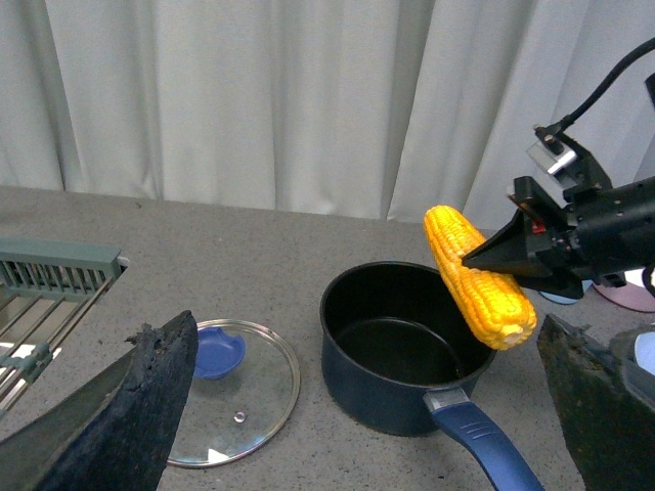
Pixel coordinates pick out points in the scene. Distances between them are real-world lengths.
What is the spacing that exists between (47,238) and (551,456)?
0.716m

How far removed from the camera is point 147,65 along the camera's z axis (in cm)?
61.4

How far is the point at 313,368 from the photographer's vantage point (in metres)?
0.437

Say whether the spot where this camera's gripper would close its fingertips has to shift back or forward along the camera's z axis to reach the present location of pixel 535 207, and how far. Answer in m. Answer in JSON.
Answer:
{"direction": "forward", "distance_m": 0.155}

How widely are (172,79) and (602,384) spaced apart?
0.672 meters

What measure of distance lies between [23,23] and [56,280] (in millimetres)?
383

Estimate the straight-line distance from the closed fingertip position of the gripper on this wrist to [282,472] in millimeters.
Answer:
297

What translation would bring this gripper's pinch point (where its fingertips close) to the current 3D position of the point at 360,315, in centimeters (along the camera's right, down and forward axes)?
(2.9, 5.7, 38.1)

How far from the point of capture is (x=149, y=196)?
74.3cm

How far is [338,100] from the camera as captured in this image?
610 millimetres

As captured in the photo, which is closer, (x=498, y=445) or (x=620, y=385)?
(x=620, y=385)

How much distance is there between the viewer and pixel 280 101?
62.9 centimetres

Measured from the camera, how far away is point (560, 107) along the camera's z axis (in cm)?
60.2

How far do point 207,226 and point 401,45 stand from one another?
40.3 cm

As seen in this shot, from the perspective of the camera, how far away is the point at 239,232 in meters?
0.661

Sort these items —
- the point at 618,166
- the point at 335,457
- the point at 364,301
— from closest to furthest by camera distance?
the point at 335,457, the point at 364,301, the point at 618,166

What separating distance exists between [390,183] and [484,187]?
15.2 centimetres

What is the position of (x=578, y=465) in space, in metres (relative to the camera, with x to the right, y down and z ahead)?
(0.054, 0.046, 0.087)

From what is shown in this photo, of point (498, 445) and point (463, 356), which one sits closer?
point (498, 445)

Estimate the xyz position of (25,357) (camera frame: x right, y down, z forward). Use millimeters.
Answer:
(-341, 119, 456)

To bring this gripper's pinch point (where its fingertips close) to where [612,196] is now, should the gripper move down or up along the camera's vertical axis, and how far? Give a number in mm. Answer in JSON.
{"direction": "up", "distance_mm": 52}

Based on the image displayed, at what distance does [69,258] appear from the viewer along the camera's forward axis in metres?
0.580

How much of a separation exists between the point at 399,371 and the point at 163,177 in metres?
0.532

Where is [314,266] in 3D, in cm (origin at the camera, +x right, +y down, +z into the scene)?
(-1.8, 2.1, 59.6)

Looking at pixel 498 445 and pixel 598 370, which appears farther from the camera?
pixel 498 445

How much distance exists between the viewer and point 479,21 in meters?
0.545

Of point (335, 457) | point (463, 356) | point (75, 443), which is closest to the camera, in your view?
point (75, 443)
